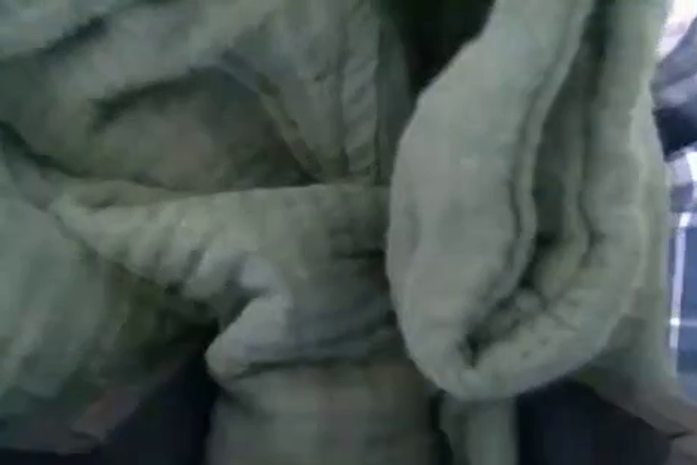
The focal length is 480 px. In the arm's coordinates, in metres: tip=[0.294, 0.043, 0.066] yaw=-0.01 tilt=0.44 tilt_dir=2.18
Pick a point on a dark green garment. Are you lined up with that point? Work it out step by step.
Dark green garment: at (320, 343)
Where the gripper would land: (351, 352)
Gap right in the image: about -0.001 m
Gap up in the image: about 0.006 m
Image right, in the arm's axes = (cos(yaw), sin(yaw)) = (cos(-0.01), sin(-0.01)) = (1.000, -0.010)
Image up, in the arm's axes = (-sin(yaw), cos(yaw)) = (0.010, 1.000)
Move = gap right * image right + gap up * image up = -0.001 * (1.000, -0.010) + 0.006 * (0.010, 1.000) = (-0.001, 0.006) m
Goal = tip + move = (0.294, 0.043) + (-0.001, 0.006) = (0.293, 0.049) m
Length of the move = sqrt((-0.001)^2 + 0.006^2) = 0.006 m
Lined up (within 0.02 m)? 0.006 < 0.02, so yes
